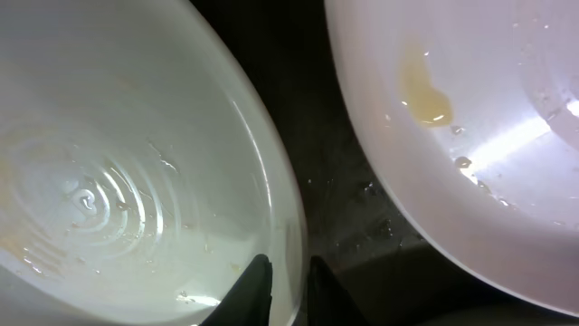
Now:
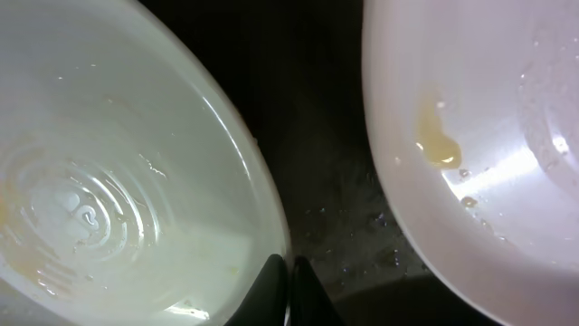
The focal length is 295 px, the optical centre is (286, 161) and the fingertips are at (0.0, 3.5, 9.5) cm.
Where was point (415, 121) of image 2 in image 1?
[398, 76]
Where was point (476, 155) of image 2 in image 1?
[469, 109]
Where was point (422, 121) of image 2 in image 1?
[406, 75]
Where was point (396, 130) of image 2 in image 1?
[378, 84]
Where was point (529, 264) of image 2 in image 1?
[531, 226]
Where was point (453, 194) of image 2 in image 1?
[446, 154]
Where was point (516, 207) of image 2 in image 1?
[515, 165]
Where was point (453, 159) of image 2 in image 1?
[444, 116]
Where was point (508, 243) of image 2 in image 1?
[508, 205]
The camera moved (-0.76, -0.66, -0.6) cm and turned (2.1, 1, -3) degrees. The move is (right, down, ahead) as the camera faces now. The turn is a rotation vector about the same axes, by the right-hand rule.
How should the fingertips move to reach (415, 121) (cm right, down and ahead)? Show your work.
Same point in image 1: (398, 76)
Lens distortion: small
Corrected for the turn = (398, 76) rotated by (-2.1, -1, 3) degrees = (395, 94)
Shift in y = 94 − 121 = -27 px
Pixels from centre = 94 − 161 = -67 px
Depth = (focal length × move down − pixels from centre × move ahead) ÷ shift = (295 × (-0.66) − (-67) × (-0.6)) ÷ (-27) = (-194.7 − 40.2) ÷ (-27) = -234.9 ÷ (-27) = 8.7 cm
Right of the camera = (x − centre x) × depth ÷ focal length = (415 − 286) × 8.7 ÷ 295 = 3.8 cm
Down from the camera = (y − centre y) × depth ÷ focal length = (121 − 161) × 8.7 ÷ 295 = -1.2 cm
From the fingertips = (right, down, depth) − fingertips = (3.8, -1.2, 8.7) − (0.0, 3.5, 9.5) = (3.8, -4.7, -0.8) cm
Would closing now pinch that exact spot? no
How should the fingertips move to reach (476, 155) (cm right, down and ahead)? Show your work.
Same point in image 1: (469, 109)
Lens distortion: small
Corrected for the turn = (469, 109) rotated by (-2.1, -1, 3) degrees = (463, 130)
Shift in y = 130 − 155 = -25 px
Pixels from centre = 130 − 161 = -31 px
Depth = (focal length × move down − pixels from centre × move ahead) ÷ shift = (295 × (-0.66) − (-31) × (-0.6)) ÷ (-25) = (-194.7 − 18.6) ÷ (-25) = -213.3 ÷ (-25) = 8.5 cm
Right of the camera = (x − centre x) × depth ÷ focal length = (476 − 286) × 8.5 ÷ 295 = 5.5 cm
Down from the camera = (y − centre y) × depth ÷ focal length = (155 − 161) × 8.5 ÷ 295 = -0.2 cm
From the fingertips = (right, down, depth) − fingertips = (5.5, -0.2, 8.5) − (0.0, 3.5, 9.5) = (5.5, -3.7, -1.0) cm
Would closing now pinch that exact spot? no
